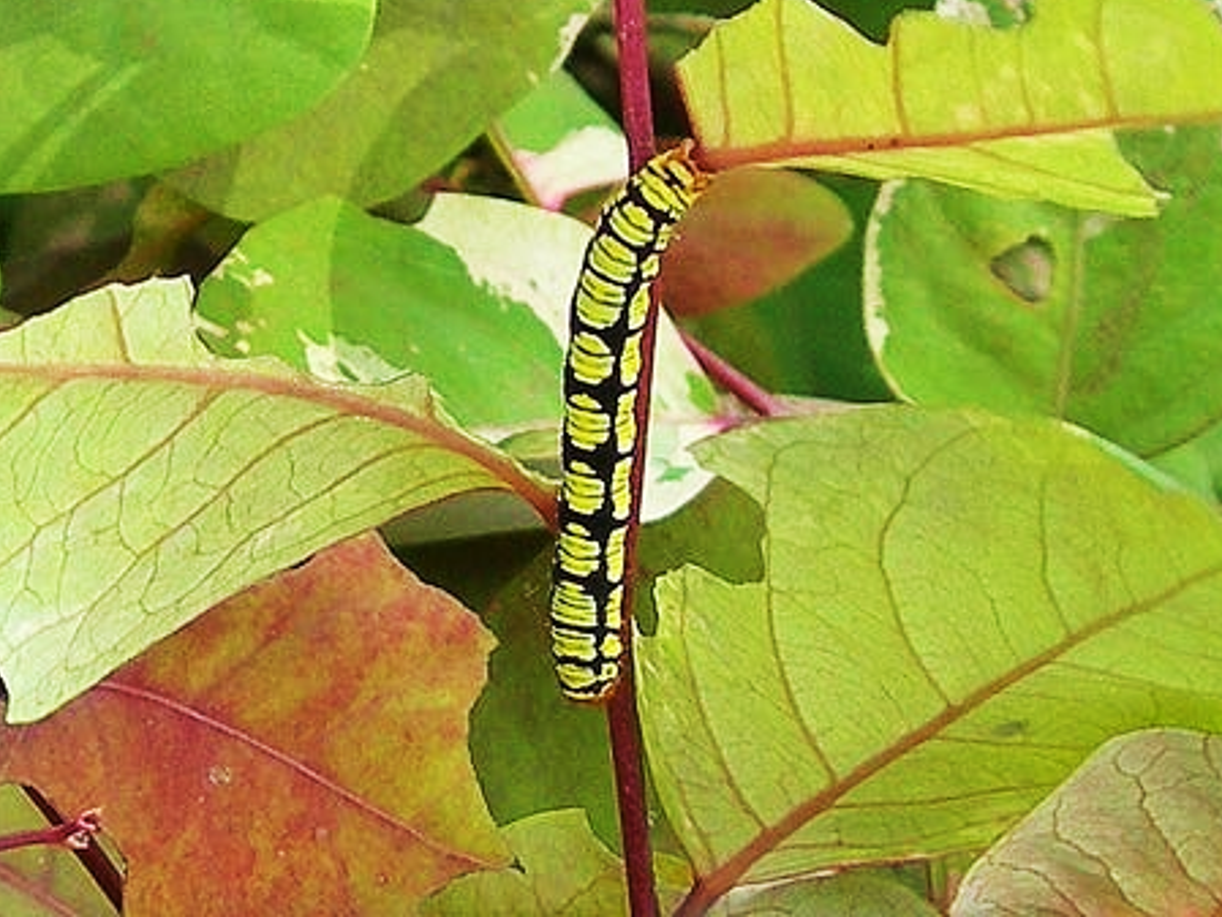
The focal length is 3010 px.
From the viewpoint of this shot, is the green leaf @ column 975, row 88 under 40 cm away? yep
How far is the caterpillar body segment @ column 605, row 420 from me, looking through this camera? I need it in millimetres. Approximately 231 mm.
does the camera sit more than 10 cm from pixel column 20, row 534 yep
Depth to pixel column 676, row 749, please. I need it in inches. That's 9.1 in.
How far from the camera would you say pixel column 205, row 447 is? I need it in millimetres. Depth: 215 mm.
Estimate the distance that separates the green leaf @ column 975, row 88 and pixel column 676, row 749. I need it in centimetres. It's about 5.9 cm.
